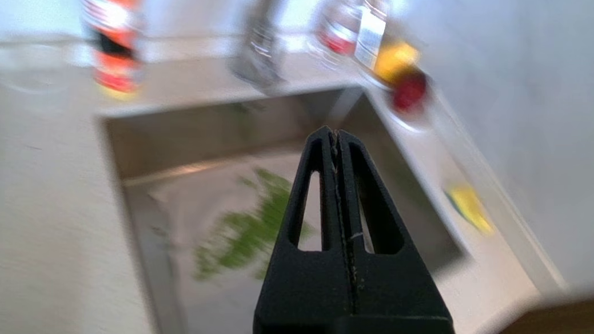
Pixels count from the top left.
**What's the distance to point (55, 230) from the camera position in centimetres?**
46.1 cm.

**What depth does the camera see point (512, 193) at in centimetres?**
71.0 cm.

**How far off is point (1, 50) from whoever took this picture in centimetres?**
48.8 cm.

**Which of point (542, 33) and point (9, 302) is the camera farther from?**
Point (542, 33).

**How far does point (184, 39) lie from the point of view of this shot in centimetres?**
60.2 cm.

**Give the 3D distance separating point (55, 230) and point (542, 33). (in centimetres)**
78.6 cm.

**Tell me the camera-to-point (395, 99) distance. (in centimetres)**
76.0 cm.

